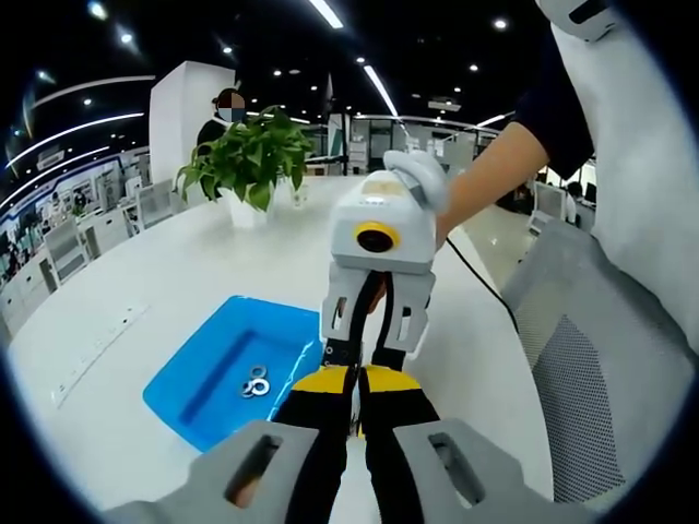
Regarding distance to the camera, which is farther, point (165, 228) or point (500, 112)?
point (500, 112)

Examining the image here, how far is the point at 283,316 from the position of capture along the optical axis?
23.3 centimetres

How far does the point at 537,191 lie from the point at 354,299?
8.407ft

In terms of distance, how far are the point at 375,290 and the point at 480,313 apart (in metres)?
0.206

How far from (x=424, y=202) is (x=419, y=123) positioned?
6.196m

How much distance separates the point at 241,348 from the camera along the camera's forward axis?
0.767 ft

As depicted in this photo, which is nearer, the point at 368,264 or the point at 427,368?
the point at 368,264

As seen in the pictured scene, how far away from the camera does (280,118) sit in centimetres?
52.1

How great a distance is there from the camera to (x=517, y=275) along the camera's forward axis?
0.323 metres

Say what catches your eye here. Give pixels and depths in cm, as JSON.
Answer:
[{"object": "potted plant", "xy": [247, 165], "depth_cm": 48.1}]

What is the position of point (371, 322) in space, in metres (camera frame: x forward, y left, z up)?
(0.290, -0.022, -0.076)

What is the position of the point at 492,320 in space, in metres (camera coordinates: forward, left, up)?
(0.281, -0.196, -0.082)

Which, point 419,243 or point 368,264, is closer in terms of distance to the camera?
point 419,243

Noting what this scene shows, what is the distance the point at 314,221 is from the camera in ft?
2.154

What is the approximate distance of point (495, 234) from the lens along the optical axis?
10.158 feet

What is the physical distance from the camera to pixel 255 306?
239mm

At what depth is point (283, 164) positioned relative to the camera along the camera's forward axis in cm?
53.6

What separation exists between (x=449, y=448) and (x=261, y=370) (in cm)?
21.4
